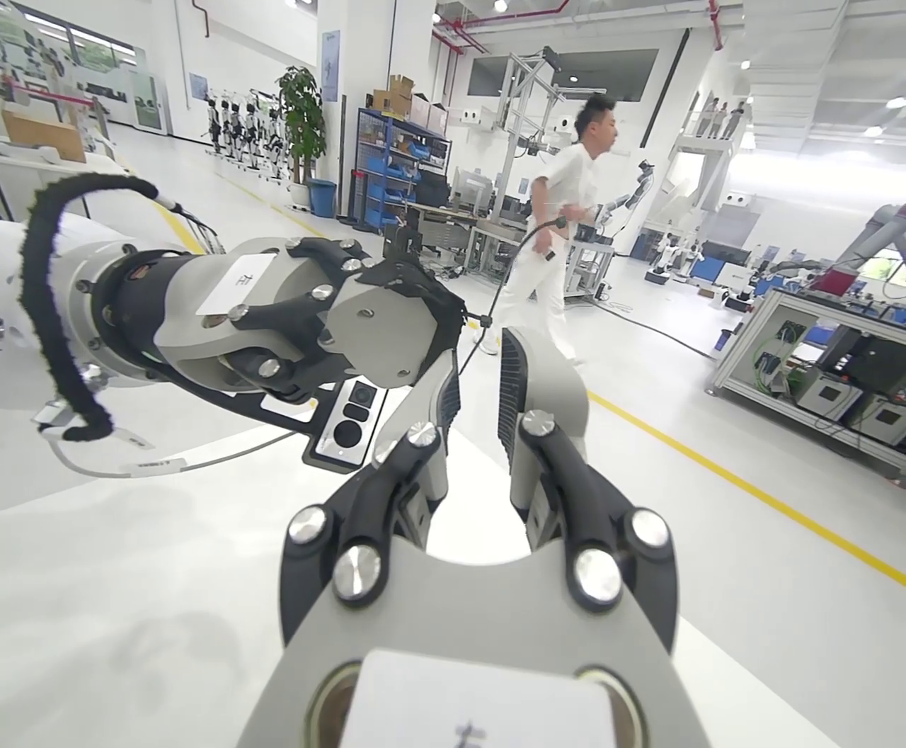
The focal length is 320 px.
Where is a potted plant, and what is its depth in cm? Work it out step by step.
Position in the image: (300, 97)
Edge pixels: (287, 138), (325, 134)
Span in the image = sqrt((325 - 287)**2 + (138 - 134)**2) = 38 px
Physical span ~ 51.1 cm
Depth = focal length * physical span / span in the image = 320 * 51.1 / 38 = 430.3 cm
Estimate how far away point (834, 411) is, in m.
2.195
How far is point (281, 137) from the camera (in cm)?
496.7
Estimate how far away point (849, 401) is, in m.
2.150
